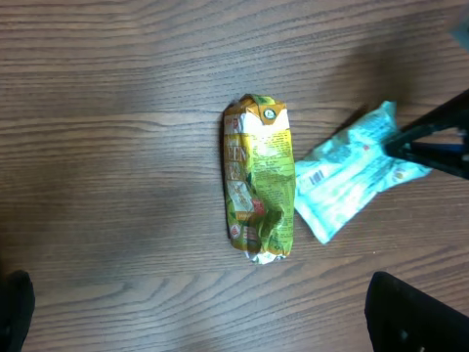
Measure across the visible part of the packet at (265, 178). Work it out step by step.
Actual size ~ 6.2 cm
Opposite edges: (225, 180), (294, 177)
Size in pixels = sqrt((294 - 225)**2 + (180 - 177)**2) = 69 px
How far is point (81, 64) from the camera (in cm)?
27.8
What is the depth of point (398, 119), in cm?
32.4
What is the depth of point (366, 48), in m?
0.310
